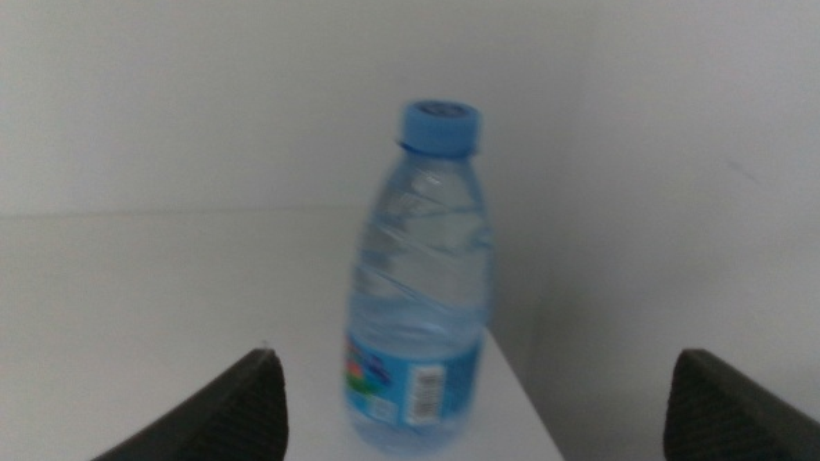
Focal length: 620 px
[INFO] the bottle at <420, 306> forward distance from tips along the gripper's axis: 139 mm
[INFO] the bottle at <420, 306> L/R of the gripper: Left
